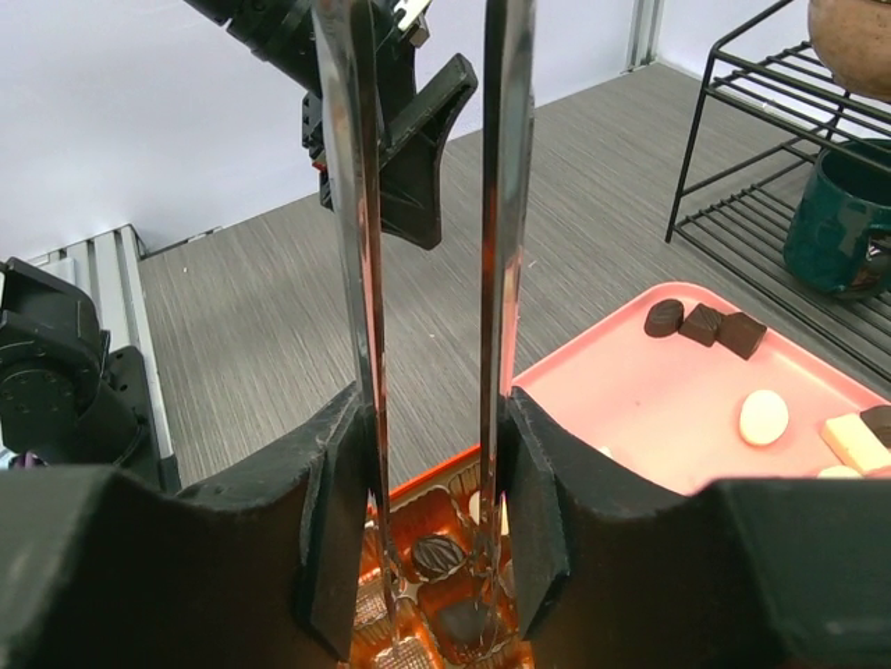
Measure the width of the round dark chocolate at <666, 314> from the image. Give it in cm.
2.7 cm
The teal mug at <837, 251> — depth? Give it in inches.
14.9 in
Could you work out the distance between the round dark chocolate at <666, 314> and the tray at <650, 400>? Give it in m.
0.074 m
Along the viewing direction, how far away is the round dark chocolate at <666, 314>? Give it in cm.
41.6 cm
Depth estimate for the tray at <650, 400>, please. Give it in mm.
383 mm
